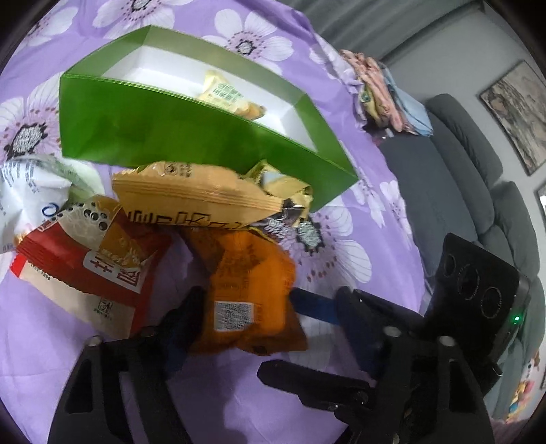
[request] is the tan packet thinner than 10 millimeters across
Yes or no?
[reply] no
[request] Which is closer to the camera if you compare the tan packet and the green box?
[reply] tan packet
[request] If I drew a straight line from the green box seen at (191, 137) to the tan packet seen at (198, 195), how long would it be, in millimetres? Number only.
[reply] 62
